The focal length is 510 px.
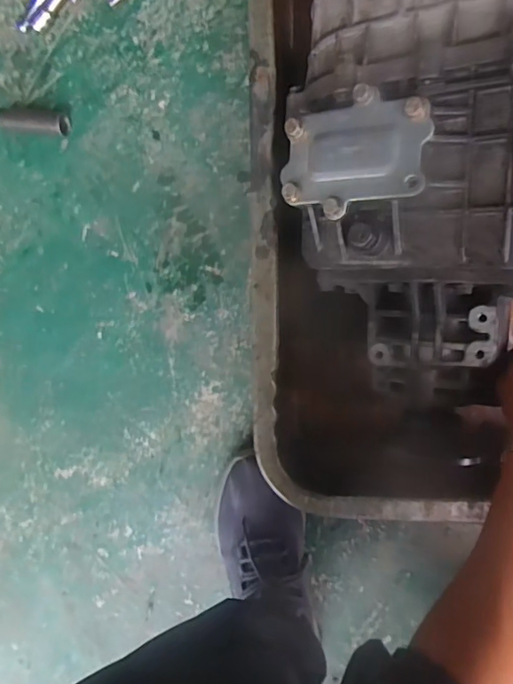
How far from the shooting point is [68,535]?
638 millimetres

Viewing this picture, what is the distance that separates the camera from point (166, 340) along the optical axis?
1.997ft

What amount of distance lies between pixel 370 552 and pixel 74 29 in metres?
0.704

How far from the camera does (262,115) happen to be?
0.477m

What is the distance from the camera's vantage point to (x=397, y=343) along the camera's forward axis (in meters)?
0.451

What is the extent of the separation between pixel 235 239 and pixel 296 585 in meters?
0.379

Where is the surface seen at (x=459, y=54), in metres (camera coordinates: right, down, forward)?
(0.150, -0.212, 0.369)

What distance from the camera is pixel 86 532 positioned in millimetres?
639

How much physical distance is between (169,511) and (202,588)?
0.101 metres

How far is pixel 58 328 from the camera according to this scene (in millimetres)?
632

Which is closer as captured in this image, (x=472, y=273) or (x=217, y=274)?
(x=472, y=273)

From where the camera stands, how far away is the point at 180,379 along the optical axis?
611mm

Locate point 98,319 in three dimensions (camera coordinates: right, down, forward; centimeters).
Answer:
(-18.9, -2.7, 62.1)

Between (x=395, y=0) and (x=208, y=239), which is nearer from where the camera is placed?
(x=395, y=0)

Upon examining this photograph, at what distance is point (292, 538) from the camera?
542mm

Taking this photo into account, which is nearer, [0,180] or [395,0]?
[395,0]

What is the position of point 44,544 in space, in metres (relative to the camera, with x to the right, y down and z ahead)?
(-0.261, 0.250, 0.641)

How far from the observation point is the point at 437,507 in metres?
0.465

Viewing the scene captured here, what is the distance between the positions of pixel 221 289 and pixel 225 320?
3.7cm

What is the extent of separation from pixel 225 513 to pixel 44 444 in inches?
9.59

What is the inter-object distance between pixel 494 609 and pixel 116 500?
0.459 meters
